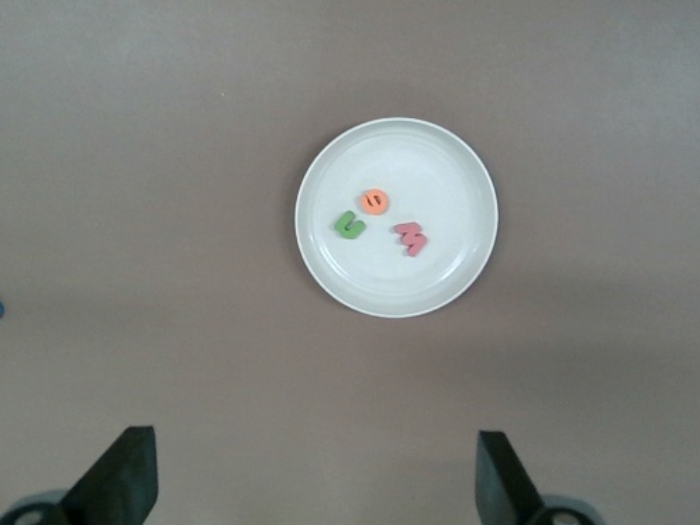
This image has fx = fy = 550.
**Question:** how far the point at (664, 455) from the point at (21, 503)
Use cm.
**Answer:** 73.2 centimetres

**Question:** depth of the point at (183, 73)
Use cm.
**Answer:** 52.5 centimetres

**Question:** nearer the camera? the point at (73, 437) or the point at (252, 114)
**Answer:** the point at (252, 114)

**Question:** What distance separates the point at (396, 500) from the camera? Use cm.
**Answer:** 62.7 centimetres

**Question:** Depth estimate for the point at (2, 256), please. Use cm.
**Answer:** 57.1 centimetres

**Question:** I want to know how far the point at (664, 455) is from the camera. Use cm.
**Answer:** 60.4 centimetres

